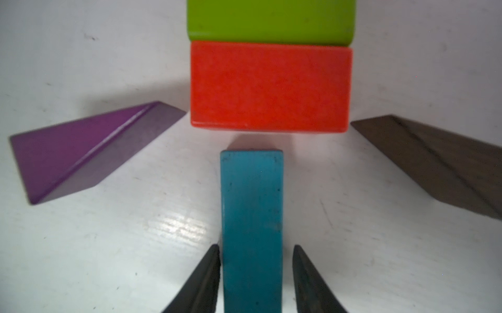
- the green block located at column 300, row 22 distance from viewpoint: 6 cm.
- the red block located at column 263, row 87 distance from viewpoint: 7 cm.
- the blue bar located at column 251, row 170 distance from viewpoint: 8 cm.
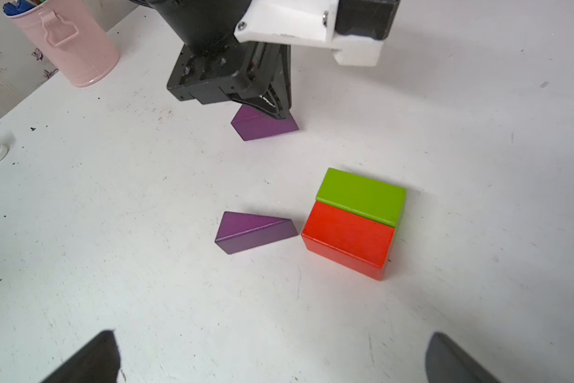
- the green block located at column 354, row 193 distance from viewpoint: 23 cm.
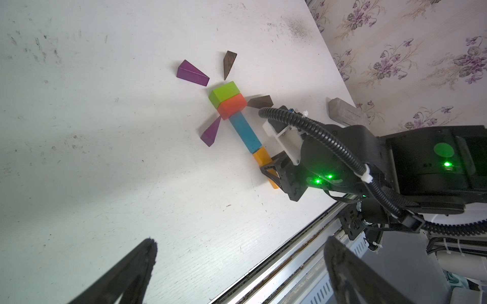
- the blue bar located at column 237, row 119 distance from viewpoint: 38 cm.
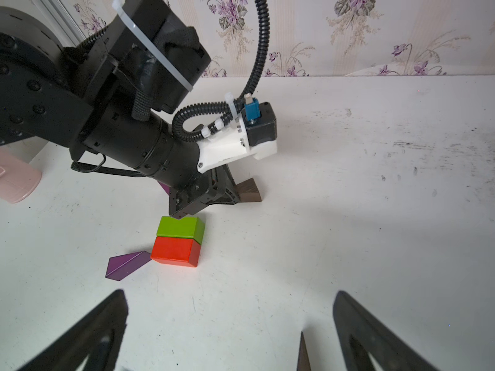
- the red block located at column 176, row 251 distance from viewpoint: 28 cm.
